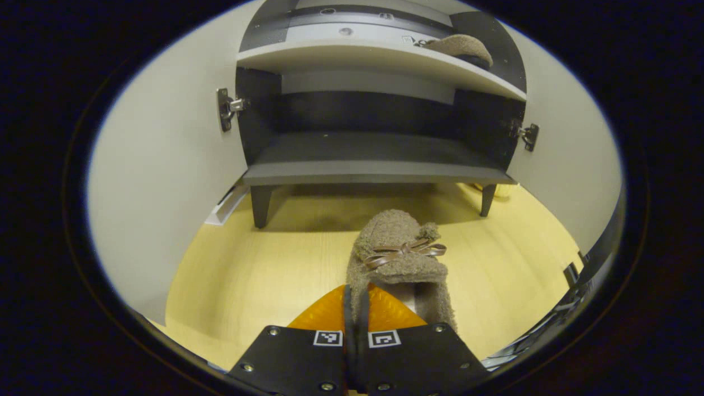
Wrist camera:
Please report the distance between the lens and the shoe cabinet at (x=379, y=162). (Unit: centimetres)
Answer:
The shoe cabinet at (x=379, y=162) appears at a camera distance of 22.2cm.
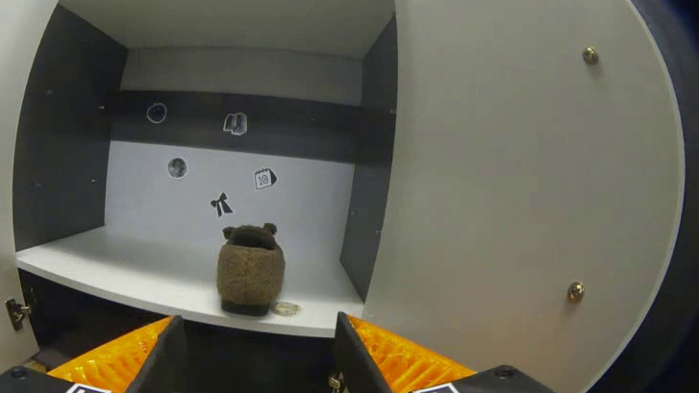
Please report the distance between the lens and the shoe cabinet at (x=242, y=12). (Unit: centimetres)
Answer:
The shoe cabinet at (x=242, y=12) appears at a camera distance of 36.3cm.
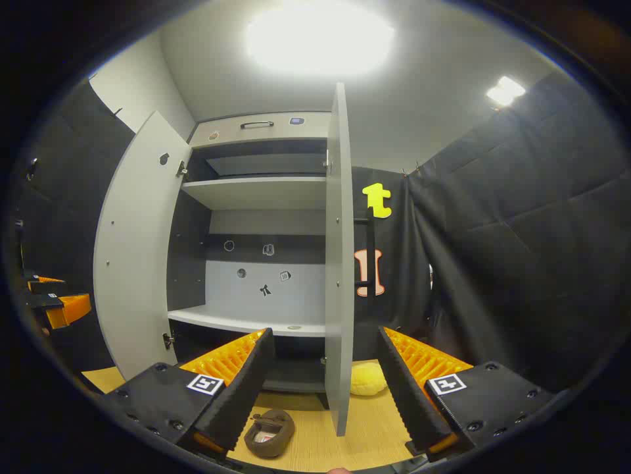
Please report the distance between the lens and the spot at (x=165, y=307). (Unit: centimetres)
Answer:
The spot at (x=165, y=307) appears at a camera distance of 46.0cm.
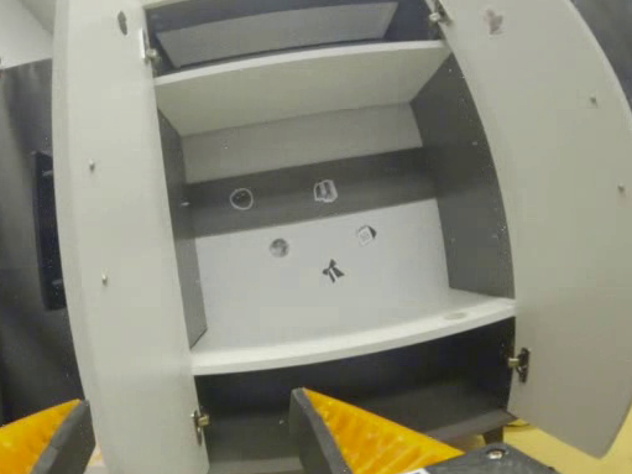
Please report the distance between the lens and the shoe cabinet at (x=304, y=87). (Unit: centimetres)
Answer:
The shoe cabinet at (x=304, y=87) appears at a camera distance of 66.8cm.
